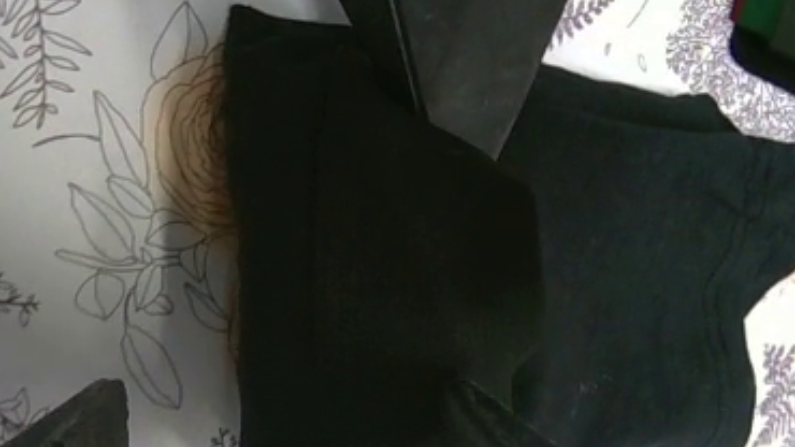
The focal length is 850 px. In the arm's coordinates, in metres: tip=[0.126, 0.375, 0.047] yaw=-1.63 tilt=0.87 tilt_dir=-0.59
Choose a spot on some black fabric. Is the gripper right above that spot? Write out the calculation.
Black fabric: at (389, 269)
Where the gripper would land: (280, 399)
Gap right in the image ~ 0.017 m
Gap up in the image ~ 0.023 m
Image right, in the arm's axes = (cos(yaw), sin(yaw)) = (cos(-1.63), sin(-1.63)) = (-0.059, -0.998)
Image up, in the arm's axes = (-sin(yaw), cos(yaw)) = (0.998, -0.059)
Move = gap right * image right + gap up * image up = 0.017 * (-0.059, -0.998) + 0.023 * (0.998, -0.059) = (0.022, -0.018) m
Goal = tip + move = (0.126, 0.375) + (0.022, -0.018) = (0.148, 0.357) m
Distance to move = sqrt(0.022**2 + (-0.018)**2) = 0.028 m
Lined up (within 0.02 m)? 0.028 >= 0.02, so no
